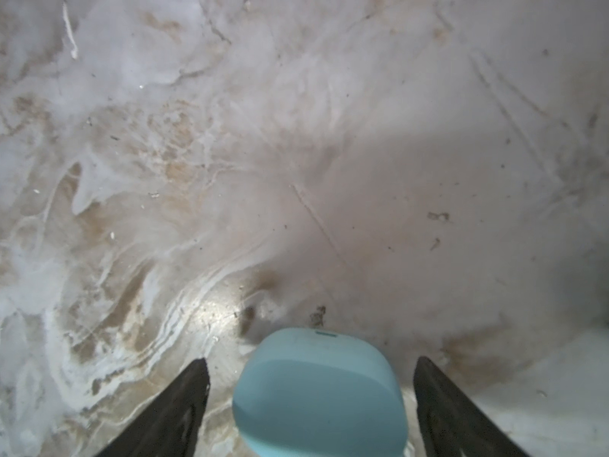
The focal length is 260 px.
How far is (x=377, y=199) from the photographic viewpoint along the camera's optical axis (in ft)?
0.306

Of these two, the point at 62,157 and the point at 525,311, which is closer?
the point at 525,311

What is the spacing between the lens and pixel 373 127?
0.294 ft

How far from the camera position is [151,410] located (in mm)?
71

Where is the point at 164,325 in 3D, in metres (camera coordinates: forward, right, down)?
(0.118, -0.063, 0.041)

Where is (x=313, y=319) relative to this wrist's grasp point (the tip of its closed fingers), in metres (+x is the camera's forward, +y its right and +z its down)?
(0.010, 0.000, -0.015)

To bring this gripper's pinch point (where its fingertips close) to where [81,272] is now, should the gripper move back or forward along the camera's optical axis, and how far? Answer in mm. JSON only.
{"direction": "forward", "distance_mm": 26}

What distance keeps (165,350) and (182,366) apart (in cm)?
1.1

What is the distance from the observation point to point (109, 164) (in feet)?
0.360

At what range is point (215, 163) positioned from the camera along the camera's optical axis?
0.102 meters

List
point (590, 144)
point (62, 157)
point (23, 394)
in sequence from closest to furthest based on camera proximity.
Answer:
point (590, 144) < point (62, 157) < point (23, 394)

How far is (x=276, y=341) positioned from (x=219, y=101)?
0.087 meters

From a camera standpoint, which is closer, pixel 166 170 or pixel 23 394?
pixel 166 170

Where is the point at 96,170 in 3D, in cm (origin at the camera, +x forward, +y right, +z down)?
(11.1, -8.9, -2.3)

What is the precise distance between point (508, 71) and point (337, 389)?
0.110m

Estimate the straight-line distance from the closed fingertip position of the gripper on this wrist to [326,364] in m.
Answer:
0.015

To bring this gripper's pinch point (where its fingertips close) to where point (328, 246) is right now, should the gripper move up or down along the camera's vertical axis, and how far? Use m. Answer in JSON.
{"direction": "up", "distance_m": 0.043}

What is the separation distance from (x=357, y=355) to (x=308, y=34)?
10.6cm

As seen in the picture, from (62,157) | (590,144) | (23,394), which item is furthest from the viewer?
(23,394)

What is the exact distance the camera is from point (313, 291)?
0.103 metres

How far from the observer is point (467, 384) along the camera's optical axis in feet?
0.324

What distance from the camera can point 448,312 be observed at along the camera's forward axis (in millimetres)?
96

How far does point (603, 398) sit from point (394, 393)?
0.264ft

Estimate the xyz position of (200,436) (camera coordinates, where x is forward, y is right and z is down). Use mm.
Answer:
(125, -50, 94)

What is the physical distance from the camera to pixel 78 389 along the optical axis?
0.133m
